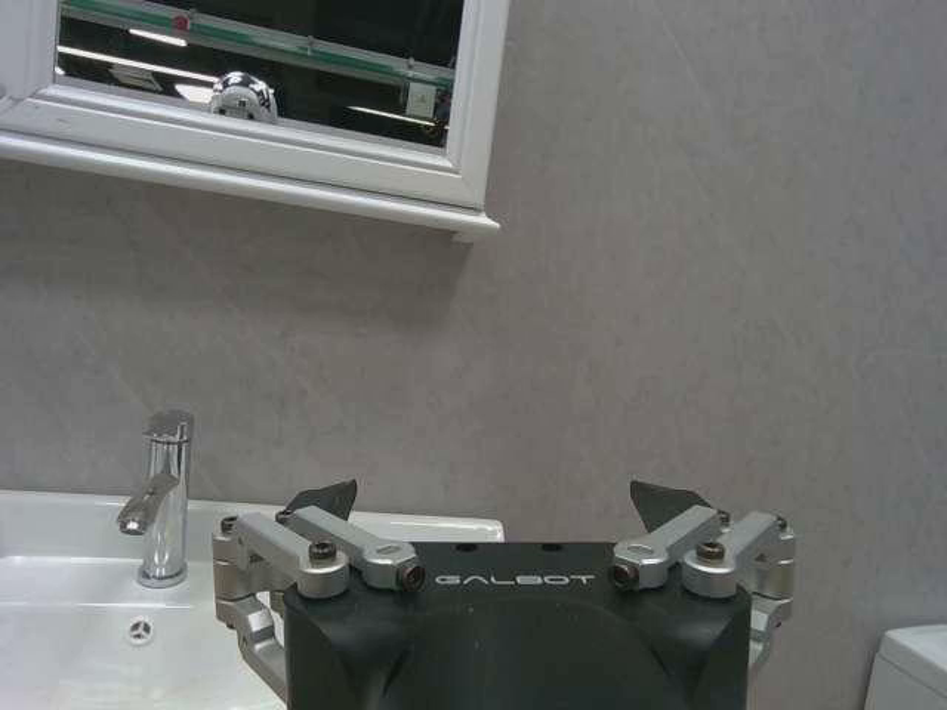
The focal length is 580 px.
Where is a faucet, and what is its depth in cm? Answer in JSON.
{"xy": [153, 514], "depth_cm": 55.3}
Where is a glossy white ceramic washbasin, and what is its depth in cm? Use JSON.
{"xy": [91, 639], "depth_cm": 58.6}
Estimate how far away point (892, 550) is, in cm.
95.2
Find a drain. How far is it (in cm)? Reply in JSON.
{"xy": [139, 635], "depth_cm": 59.5}
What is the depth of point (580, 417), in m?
0.816
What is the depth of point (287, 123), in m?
0.629
